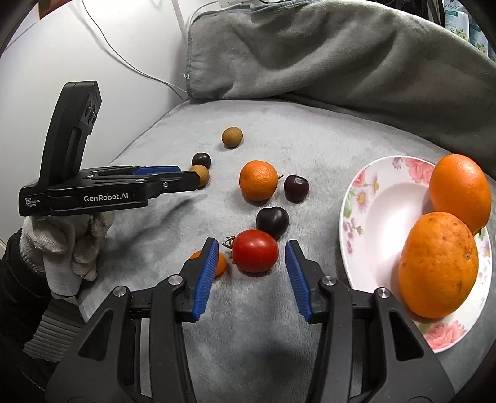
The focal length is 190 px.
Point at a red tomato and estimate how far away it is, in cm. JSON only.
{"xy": [255, 251], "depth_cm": 12.2}
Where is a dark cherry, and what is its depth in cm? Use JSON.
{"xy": [272, 220], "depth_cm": 14.5}
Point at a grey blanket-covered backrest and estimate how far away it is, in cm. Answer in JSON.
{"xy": [381, 63], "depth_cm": 16.7}
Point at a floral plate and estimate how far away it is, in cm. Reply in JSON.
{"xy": [386, 196], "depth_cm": 14.0}
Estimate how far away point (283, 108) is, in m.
0.291
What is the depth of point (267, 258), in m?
0.123
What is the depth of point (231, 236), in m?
0.161
